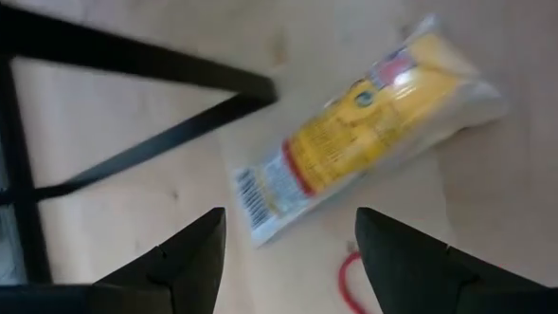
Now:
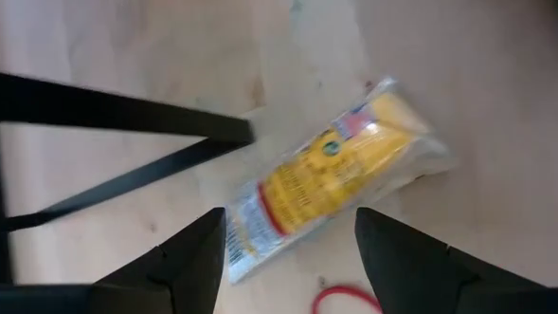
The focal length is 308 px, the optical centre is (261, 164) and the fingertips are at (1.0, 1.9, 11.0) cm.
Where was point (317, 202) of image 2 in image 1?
[347, 158]
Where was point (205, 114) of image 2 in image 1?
[224, 68]
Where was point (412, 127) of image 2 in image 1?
[457, 70]
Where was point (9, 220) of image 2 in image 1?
[36, 191]
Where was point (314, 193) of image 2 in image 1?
[344, 148]
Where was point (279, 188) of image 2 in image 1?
[306, 145]
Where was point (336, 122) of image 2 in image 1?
[369, 71]
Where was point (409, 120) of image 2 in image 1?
[454, 63]
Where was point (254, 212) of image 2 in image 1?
[279, 172]
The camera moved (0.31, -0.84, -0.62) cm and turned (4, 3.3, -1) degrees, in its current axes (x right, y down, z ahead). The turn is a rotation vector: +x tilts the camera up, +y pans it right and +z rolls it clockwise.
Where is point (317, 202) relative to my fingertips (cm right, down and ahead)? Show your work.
Match in image 1: (347, 158)
Lens distortion: small
Corrected for the turn = (347, 158) rotated by (-4, -3.3, 1) degrees = (328, 181)
Parallax in y = 181 - 202 = -21 px
Pixels from centre = 181 - 164 = 17 px
Depth = (focal length · move down - pixels from centre · move ahead) / parallax = (308 · (-0.84) - 17 · (-0.62)) / (-21) = (-258.72 - (-10.54)) / (-21) = -248.18 / (-21) = 11.8 cm
Right of the camera = (x - centre x) · depth / focal length = (317 - 261) · 11.8 / 308 = 2.1 cm
Down from the camera = (y - centre y) · depth / focal length = (202 - 164) · 11.8 / 308 = 1.5 cm
Offset = (right, down, depth) - fingertips = (2.1, 1.5, 11.8) - (1.0, 1.9, 11.0) = (1.1, -0.4, 0.8) cm
Would closing now pinch that exact spot? maybe
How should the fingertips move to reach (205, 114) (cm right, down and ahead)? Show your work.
Match in image 1: (224, 68)
Lens distortion: small
Corrected for the turn = (224, 68) rotated by (-4, -3.3, 1) degrees = (208, 90)
Parallax in y = 90 - 114 = -24 px
Pixels from centre = 90 - 164 = -74 px
Depth = (focal length · move down - pixels from centre · move ahead) / parallax = (308 · (-0.84) - (-74) · (-0.62)) / (-24) = (-258.72 - 45.88) / (-24) = -304.6 / (-24) = 12.7 cm
Right of the camera = (x - centre x) · depth / focal length = (205 - 261) · 12.7 / 308 = -2.3 cm
Down from the camera = (y - centre y) · depth / focal length = (114 - 164) · 12.7 / 308 = -2.1 cm
Offset = (right, down, depth) - fingertips = (-2.3, -2.1, 12.7) - (1.0, 1.9, 11.0) = (-3.3, -4.0, 1.7) cm
Would closing now pinch that exact spot? no
